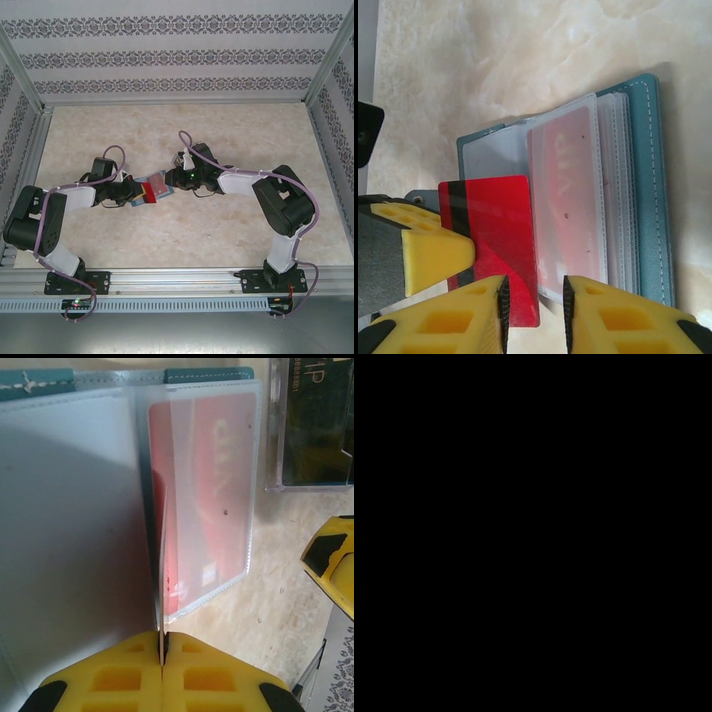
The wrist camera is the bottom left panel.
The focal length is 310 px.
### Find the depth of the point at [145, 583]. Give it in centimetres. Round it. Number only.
11

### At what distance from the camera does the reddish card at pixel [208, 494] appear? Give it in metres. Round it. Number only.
0.13

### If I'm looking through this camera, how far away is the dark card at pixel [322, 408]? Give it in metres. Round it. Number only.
0.18

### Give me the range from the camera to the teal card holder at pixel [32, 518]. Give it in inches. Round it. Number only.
3

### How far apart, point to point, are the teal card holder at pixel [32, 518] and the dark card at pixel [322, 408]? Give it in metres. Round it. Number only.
0.17

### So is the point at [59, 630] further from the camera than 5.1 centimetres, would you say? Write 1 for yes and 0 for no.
1

